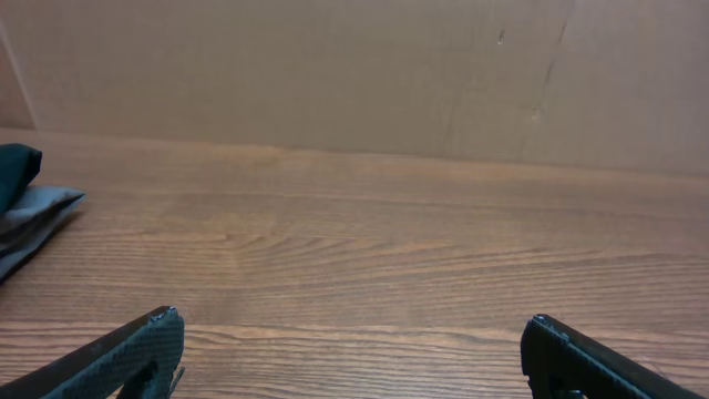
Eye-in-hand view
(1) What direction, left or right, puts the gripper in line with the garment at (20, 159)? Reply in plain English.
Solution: From the hand's current position, the garment at (20, 159) is to the left.
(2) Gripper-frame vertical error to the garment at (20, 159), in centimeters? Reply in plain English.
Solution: The up/down move of the end effector in its own frame that lines it up with the garment at (20, 159) is 3.4 centimeters down.
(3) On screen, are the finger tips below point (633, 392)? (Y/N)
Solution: N.
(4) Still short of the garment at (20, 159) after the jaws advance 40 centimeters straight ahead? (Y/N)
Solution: N.
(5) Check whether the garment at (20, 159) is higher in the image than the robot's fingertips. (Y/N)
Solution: Y.
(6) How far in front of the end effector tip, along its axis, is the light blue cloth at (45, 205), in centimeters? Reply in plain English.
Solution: Projected onto the approach axis, the distance from the fingertips to the light blue cloth at (45, 205) comes to 22.2 centimeters.
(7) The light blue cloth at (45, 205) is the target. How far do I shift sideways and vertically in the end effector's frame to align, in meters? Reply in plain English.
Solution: In gripper coordinates, pointing the fingers straight at the light blue cloth at (45, 205) calls for a shift of 0.286 meters to the left and 0.077 meters down.
